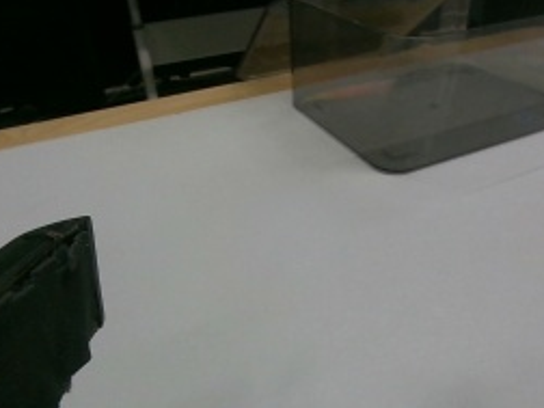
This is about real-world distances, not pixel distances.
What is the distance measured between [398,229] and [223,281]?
0.11 meters

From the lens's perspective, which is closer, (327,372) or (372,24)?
(327,372)

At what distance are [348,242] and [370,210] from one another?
3.7 centimetres

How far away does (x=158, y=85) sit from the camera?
68.08 inches

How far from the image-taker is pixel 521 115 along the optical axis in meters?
0.36

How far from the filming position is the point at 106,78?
168.4cm

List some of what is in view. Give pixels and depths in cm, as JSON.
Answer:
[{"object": "box", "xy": [454, 63], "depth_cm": 30.3}]

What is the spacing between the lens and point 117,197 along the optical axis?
0.33 m

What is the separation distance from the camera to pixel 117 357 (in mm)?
219

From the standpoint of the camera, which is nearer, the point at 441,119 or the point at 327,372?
the point at 327,372

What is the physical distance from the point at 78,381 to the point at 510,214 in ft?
0.87

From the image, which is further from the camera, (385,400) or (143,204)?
(143,204)

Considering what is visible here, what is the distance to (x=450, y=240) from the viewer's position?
0.909 feet

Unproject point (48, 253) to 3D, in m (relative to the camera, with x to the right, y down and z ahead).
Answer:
(-0.034, 0.008, 0.072)

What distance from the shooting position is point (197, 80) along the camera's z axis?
76.87 inches

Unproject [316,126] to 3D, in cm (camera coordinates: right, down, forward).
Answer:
(3.9, -6.8, 41.1)

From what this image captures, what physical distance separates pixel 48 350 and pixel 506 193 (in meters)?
0.31

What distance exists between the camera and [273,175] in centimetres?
34.6
